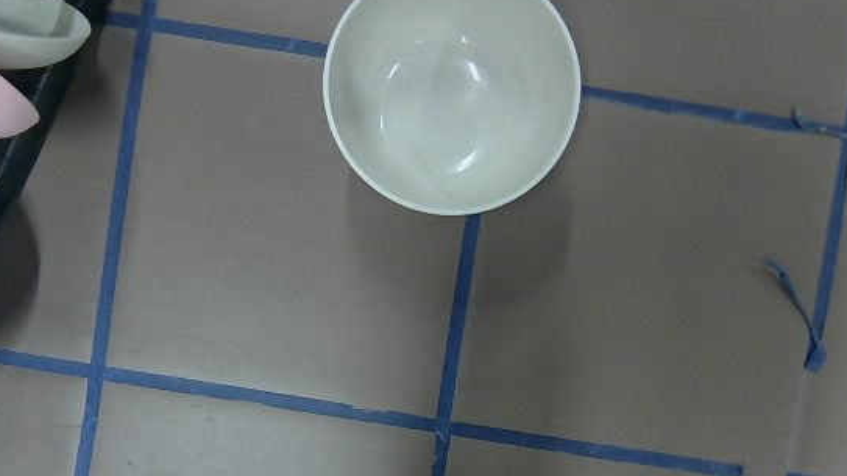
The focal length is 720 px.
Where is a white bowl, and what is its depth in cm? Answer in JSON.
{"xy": [453, 67], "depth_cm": 48.0}
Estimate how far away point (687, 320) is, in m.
0.50
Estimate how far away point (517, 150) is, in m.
0.46
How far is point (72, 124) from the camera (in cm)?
49.6
